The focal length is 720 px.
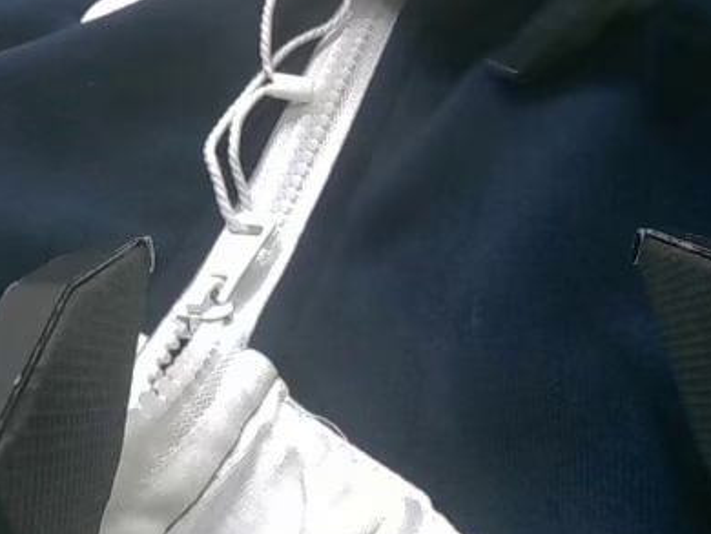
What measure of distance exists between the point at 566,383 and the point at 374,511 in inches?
1.44

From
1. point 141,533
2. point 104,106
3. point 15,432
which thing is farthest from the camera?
point 104,106

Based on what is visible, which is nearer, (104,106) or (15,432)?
(15,432)

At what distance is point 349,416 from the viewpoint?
0.388 feet

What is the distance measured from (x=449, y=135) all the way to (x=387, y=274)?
1.30 inches

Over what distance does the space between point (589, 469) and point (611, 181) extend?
0.182 feet

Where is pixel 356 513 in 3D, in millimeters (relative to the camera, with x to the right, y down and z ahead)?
(0, 33, 99)

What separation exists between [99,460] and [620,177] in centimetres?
10.4

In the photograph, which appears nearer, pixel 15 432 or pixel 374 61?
pixel 15 432

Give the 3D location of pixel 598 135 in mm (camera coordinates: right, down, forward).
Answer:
(47, -26, 142)

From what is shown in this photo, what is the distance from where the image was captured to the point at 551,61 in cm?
15.6

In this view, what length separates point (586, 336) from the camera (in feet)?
0.391

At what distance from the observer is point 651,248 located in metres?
0.100

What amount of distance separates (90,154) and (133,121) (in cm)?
1.3

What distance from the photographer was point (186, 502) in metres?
0.099

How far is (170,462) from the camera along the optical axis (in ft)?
0.328

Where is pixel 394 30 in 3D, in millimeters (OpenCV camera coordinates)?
(9, -56, 165)

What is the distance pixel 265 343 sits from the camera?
0.124 metres

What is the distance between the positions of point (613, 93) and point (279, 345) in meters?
0.086

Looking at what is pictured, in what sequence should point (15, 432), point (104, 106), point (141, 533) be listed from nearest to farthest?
point (15, 432), point (141, 533), point (104, 106)

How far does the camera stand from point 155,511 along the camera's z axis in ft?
0.320

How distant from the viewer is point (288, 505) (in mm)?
101
